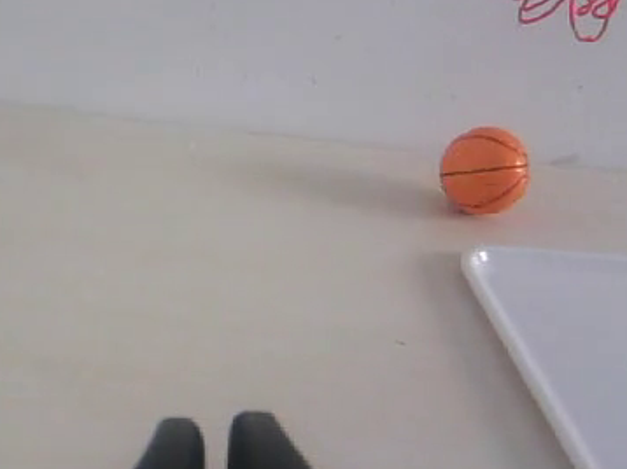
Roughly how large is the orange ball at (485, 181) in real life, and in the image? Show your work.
Physical span ≈ 5.9 cm
Edges: (485, 128), (485, 212)
Span in pixels = 212 - 128 = 84 px
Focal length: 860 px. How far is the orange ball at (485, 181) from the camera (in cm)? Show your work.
Depth = focal length * physical span / span in pixels = 860 * 5.9 / 84 = 60.4 cm
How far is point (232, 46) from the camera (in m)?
0.667
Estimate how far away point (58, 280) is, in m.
0.478
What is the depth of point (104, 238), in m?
0.528
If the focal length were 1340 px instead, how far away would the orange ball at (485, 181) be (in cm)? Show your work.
Depth = focal length * physical span / span in pixels = 1340 * 5.9 / 84 = 94.1 cm
